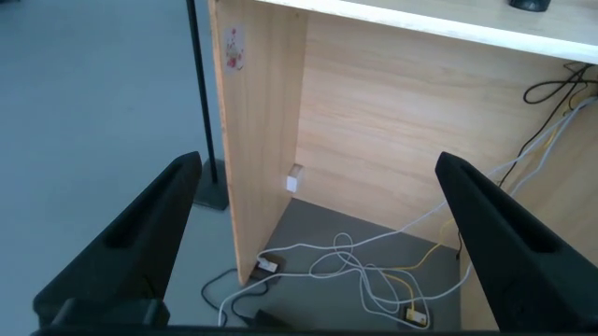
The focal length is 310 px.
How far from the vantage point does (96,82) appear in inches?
79.81

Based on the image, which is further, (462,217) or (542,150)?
(542,150)

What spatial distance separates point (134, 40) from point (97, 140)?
3.703 feet

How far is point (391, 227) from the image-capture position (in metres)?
1.29

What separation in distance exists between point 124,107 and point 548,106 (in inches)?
79.81

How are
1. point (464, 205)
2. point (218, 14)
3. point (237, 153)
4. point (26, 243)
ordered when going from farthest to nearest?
point (26, 243), point (237, 153), point (218, 14), point (464, 205)

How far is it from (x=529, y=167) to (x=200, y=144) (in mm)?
1445

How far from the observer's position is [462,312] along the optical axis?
1.06m

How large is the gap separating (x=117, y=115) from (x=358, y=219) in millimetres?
1521

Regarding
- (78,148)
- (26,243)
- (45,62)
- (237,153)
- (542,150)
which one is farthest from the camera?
(45,62)

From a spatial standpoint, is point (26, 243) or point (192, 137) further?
point (192, 137)

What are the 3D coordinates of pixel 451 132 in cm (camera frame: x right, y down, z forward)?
(48.0, -12.7, 94.8)

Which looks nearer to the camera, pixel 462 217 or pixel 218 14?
pixel 462 217

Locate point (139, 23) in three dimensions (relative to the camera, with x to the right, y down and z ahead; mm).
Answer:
(-1306, -1246, 2559)

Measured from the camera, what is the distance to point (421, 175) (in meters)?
1.08

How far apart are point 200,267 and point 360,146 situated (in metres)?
0.74

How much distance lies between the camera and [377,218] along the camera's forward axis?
128.5cm

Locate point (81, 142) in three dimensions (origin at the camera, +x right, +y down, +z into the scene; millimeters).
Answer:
(-1159, -166, 1660)

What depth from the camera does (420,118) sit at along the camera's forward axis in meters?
0.95

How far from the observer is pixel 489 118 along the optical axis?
887 mm

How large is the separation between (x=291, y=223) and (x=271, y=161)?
1.414 ft

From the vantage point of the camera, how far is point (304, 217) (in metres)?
1.30

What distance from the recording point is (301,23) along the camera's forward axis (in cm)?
82.1
